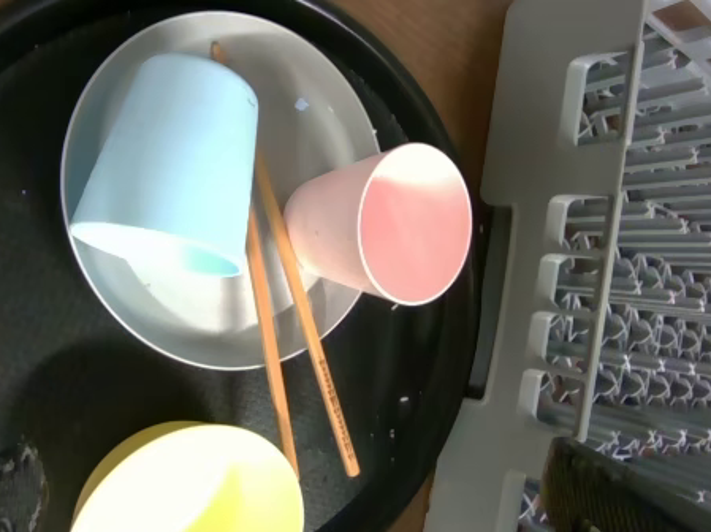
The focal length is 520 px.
Ignoring sideways offset, the light blue cup seen at column 171, row 165 is ahead of the fingertips along the gripper's axis by 135 mm.
In this image, the light blue cup seen at column 171, row 165 sits on the gripper's left.
